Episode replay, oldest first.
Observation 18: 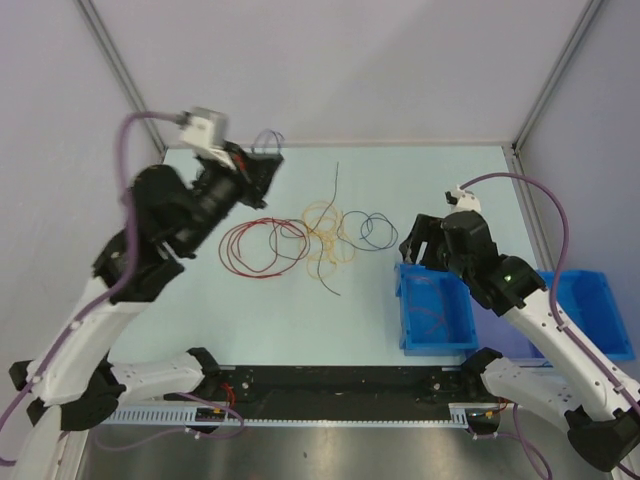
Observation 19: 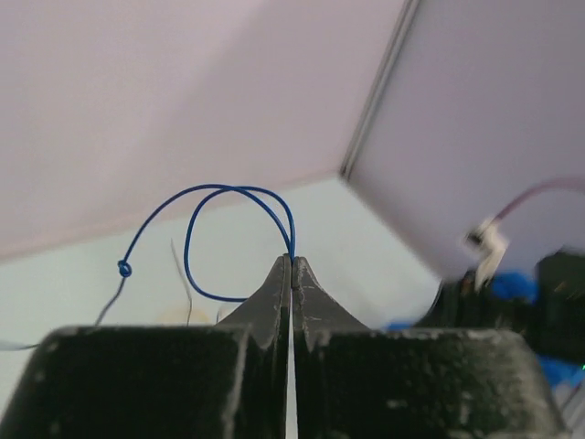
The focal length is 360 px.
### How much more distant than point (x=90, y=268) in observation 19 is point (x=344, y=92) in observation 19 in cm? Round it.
Looks like 22 cm.

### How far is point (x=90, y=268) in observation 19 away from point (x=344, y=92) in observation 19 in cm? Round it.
Roughly 70 cm.

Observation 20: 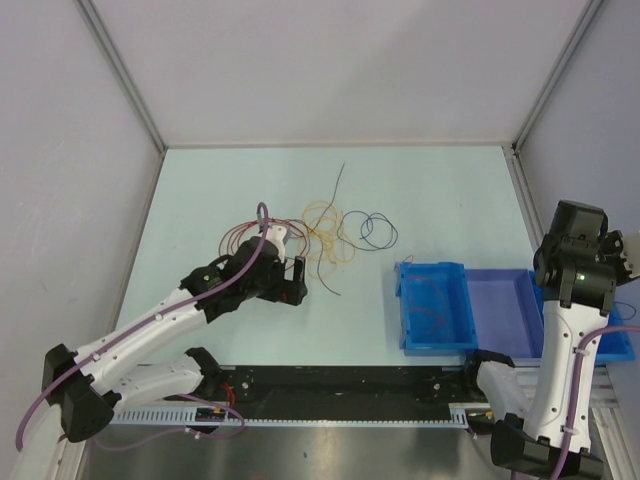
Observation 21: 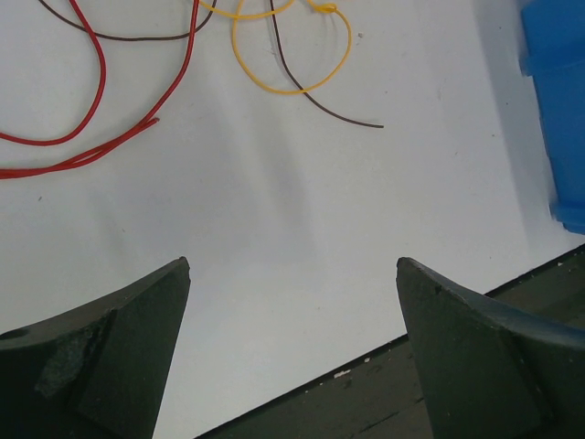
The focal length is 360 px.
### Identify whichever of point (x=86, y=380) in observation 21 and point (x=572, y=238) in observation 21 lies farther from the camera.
Point (x=572, y=238) in observation 21 is deeper.

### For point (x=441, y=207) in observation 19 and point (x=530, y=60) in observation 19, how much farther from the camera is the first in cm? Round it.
Around 24 cm, I think.

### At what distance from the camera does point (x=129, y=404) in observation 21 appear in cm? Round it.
Estimated at 10 cm.

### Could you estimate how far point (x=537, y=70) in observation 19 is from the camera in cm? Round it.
I'd say 65 cm.

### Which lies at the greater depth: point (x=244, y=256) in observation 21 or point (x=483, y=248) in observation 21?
My answer is point (x=483, y=248) in observation 21.

